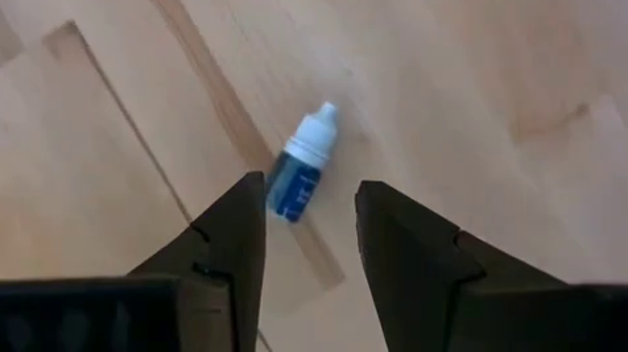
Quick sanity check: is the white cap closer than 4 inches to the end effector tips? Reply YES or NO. YES.
